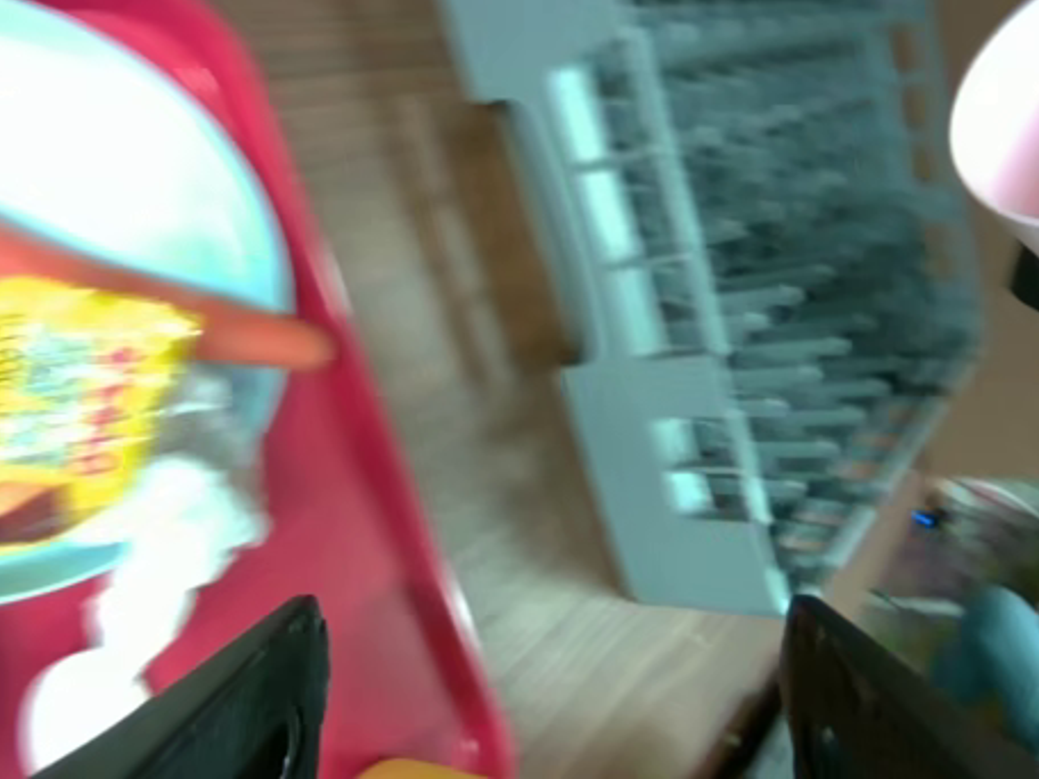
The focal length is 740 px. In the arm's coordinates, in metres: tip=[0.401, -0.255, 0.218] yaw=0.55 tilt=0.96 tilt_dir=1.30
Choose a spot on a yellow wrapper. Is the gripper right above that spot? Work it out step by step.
Yellow wrapper: pixel (17, 427)
Going straight down, the gripper lands at: (125, 537)
Error right in the picture ≈ -0.036 m
Error up in the picture ≈ 0.030 m
Picture right, in the arm's axes = (cos(yaw), sin(yaw)) = (cos(0.55), sin(0.55)) = (0.853, 0.523)
Picture up, in the arm's axes = (-sin(yaw), cos(yaw)) = (-0.523, 0.853)
Move = error right × picture right + error up × picture up = -0.036 × (0.853, 0.523) + 0.030 × (-0.523, 0.853) = (-0.046, 0.007) m
Target = tip + move = (0.401, -0.255) + (-0.046, 0.007) = (0.355, -0.248) m
Distance to move = √((-0.046)² + 0.007²) = 0.047 m
Lined up (within 0.02 m)? 0.047 ≥ 0.02, so no
